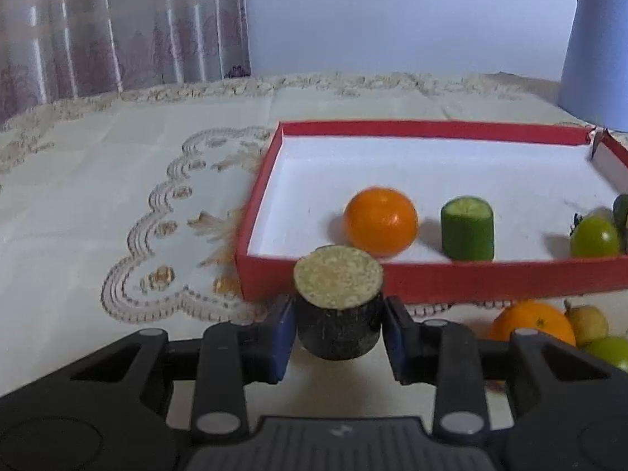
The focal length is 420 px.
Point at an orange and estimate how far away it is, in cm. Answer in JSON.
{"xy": [379, 218], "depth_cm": 23.9}
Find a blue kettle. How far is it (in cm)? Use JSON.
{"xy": [611, 85], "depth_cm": 46.7}
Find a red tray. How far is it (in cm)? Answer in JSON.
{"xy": [537, 175], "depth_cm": 34.8}
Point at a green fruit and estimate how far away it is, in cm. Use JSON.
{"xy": [611, 349], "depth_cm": 14.9}
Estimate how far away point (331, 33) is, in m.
1.20
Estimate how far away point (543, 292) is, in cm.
21.6
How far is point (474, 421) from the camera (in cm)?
6.0
